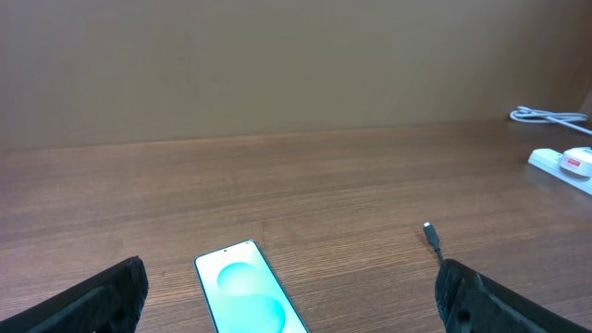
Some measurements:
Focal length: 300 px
For the jaws to reach the phone, they need to travel 4.2 cm left, 16.2 cm down and 11.9 cm forward.
